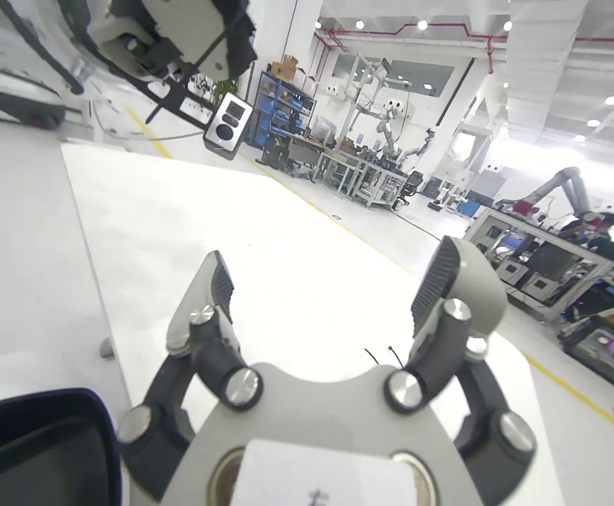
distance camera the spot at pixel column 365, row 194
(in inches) Somewhere near 168.4 in.
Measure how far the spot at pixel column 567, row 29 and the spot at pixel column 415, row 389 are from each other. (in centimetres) The distance is about 611.7 cm.
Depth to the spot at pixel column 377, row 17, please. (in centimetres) The depth is 565.7 cm.
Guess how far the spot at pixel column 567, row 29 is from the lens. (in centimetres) Estimated at 337.7 cm.
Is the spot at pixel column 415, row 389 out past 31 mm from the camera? yes
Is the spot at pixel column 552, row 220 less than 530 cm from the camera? yes
